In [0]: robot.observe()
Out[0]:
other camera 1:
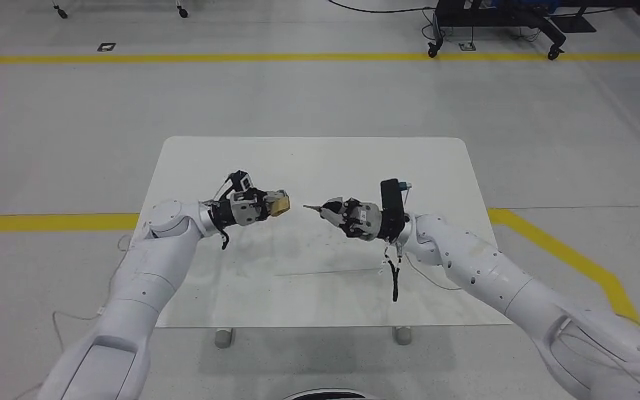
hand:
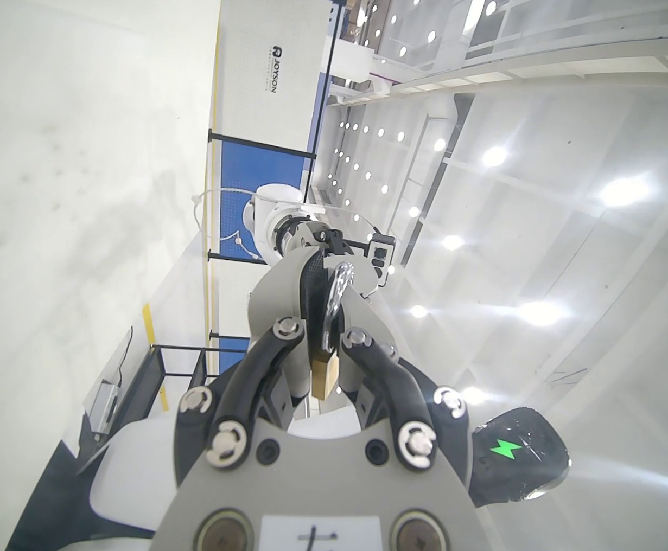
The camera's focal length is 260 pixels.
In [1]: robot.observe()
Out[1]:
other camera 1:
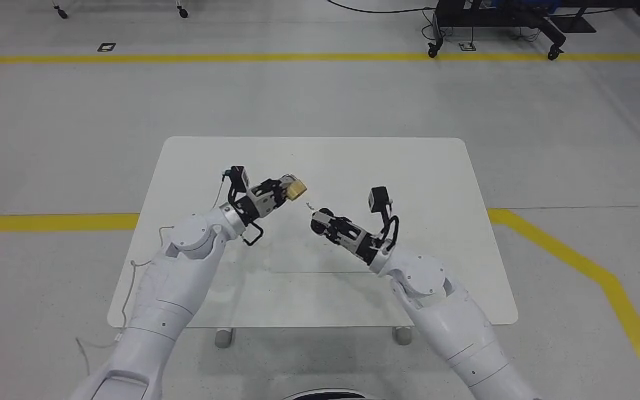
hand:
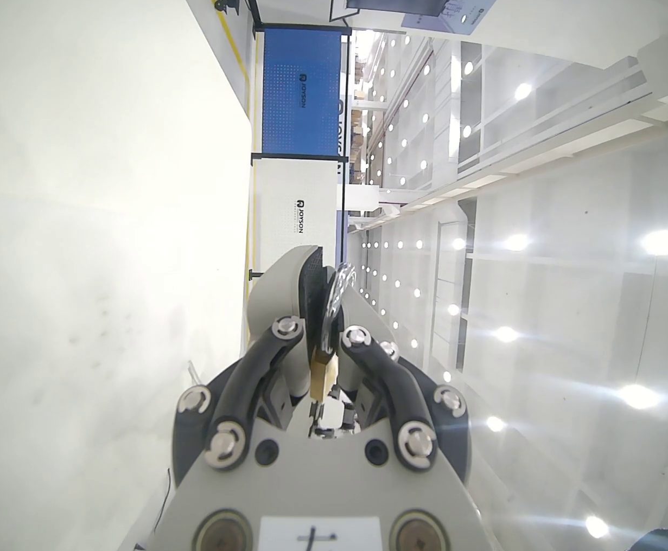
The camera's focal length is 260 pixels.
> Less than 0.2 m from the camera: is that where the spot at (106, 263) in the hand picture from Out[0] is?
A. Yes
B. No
B
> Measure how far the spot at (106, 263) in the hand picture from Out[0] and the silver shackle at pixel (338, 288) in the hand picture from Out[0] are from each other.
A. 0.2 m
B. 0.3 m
B
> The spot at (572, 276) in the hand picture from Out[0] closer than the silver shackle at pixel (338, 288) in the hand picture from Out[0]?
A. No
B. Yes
A
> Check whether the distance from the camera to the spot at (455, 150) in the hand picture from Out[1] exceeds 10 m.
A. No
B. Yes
A
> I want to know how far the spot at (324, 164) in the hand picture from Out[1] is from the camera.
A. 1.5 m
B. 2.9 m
B
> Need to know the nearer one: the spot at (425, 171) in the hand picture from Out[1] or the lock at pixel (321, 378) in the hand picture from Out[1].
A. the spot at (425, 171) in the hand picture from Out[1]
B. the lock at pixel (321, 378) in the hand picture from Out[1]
B
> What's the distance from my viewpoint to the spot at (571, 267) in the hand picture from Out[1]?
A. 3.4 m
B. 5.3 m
A
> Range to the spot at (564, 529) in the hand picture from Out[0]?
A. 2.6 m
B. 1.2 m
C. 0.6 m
A
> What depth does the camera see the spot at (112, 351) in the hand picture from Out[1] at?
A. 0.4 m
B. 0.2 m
B
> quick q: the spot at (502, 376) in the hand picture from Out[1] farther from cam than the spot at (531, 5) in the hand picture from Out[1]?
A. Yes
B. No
A
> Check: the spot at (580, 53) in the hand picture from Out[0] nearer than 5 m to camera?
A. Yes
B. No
A
